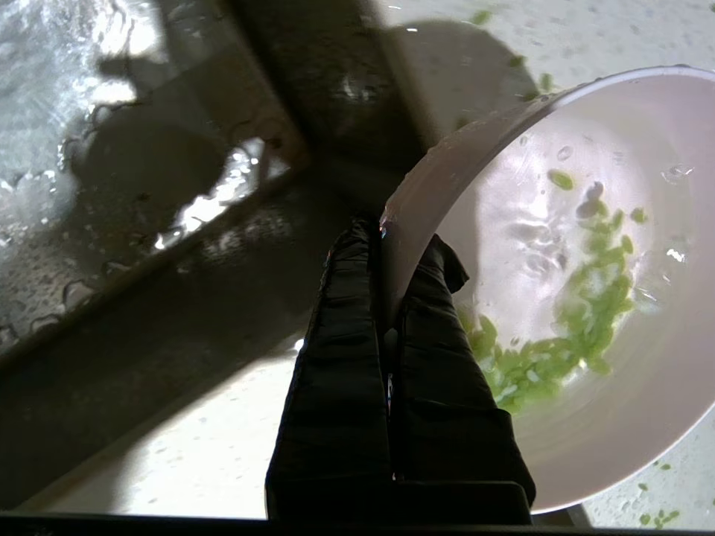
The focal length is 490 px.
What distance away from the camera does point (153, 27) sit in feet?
1.125

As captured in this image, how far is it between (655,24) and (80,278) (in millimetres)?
422

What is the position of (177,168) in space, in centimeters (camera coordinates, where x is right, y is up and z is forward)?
(-14.0, 7.8, 38.0)

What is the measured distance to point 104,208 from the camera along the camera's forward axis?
0.372 m

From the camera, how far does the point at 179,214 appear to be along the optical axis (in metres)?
0.392

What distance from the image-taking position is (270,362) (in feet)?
0.784

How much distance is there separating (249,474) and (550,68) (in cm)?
26.1

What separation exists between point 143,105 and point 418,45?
231mm

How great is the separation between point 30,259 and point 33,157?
0.079 m

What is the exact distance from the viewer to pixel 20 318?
1.238 ft

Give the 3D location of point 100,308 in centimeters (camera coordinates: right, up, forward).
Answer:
(-21.3, -3.4, 39.7)

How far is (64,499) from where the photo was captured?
0.727 feet

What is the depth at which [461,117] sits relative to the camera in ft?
0.789

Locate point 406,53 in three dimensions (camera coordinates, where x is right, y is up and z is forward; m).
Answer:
(0.022, 0.096, 0.221)

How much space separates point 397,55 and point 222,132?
0.205 meters

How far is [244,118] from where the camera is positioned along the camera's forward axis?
385mm

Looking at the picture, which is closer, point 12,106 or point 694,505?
point 12,106

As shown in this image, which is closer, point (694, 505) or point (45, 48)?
point (45, 48)

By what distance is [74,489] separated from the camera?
222mm

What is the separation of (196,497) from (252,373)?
0.246 feet
